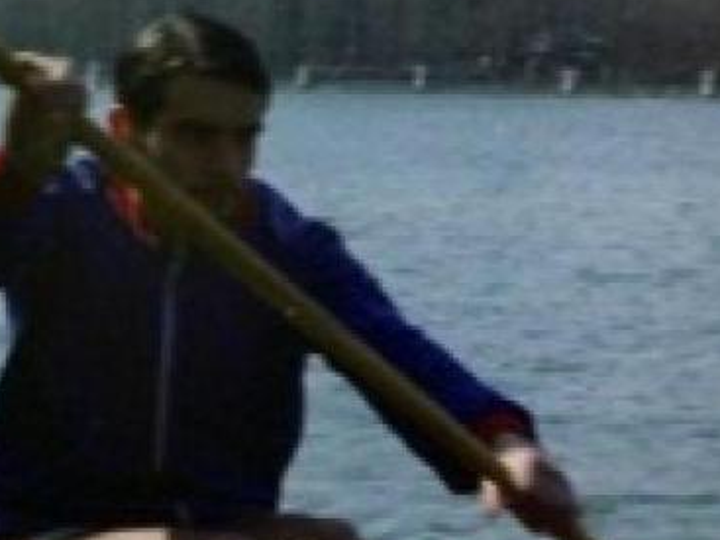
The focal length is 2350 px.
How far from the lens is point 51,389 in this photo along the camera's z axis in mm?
5688

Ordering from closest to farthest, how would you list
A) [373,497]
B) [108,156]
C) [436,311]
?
[108,156] → [373,497] → [436,311]

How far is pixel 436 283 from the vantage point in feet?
73.7

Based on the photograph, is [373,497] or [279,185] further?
[279,185]

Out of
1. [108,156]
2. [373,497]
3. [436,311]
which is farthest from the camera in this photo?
[436,311]

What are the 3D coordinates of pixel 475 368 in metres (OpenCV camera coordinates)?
(0.78, 0.67, 16.04)

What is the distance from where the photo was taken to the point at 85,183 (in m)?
5.64

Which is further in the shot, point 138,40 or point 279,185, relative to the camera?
point 279,185

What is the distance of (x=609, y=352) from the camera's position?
16.8 metres

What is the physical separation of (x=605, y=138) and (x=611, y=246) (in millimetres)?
33083

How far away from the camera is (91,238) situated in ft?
18.4

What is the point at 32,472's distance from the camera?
19.1ft

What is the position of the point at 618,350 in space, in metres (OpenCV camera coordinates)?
(1.83, 0.57, 16.92)

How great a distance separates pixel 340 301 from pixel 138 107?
724mm

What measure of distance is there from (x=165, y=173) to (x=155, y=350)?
0.51 metres

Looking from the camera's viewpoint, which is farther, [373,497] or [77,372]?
[373,497]

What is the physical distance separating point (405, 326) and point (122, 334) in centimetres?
68

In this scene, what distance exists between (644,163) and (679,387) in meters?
32.7

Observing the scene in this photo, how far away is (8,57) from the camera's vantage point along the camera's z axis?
4785 mm

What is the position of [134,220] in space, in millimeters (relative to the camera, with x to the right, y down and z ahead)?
(-543, -118, 5639)

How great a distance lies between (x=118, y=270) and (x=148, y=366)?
0.25 m

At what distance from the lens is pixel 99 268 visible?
18.4 ft

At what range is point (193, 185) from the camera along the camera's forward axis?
17.8 feet
